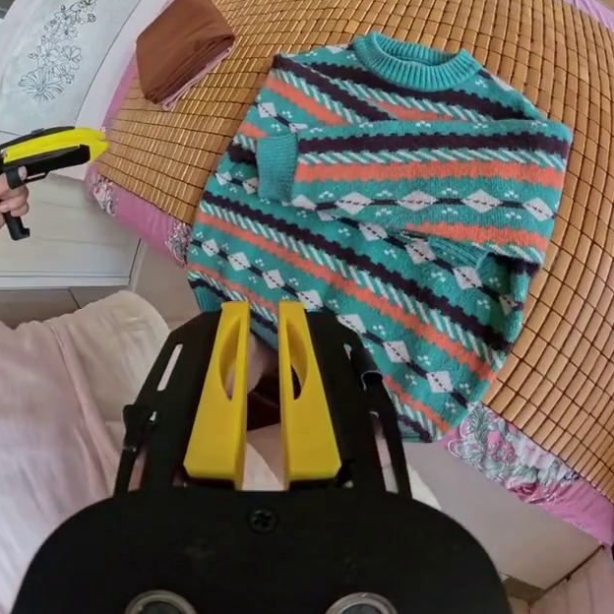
Relative to the camera, the point at column 276, row 80 sits at a depth of 37.6 centimetres.
The point at column 271, row 87 is at a depth of 38.1 centimetres.
The point at column 153, row 236 appears at a camera distance of 58.4 centimetres.
Of the two, the point at column 294, row 456 and the point at column 466, row 294, the one nearest the camera is the point at column 294, row 456.
The point at column 153, row 236 and the point at column 276, row 80 sit about 44.8 centimetres from each other.
The 3D distance between the point at column 340, row 292 and the point at column 466, row 294 comes to 17.1 centimetres.
Along the camera's viewing axis, the point at column 340, row 292 is 39.4 centimetres out.
From the lens, the point at column 354, row 437 is about 6.8 centimetres away.
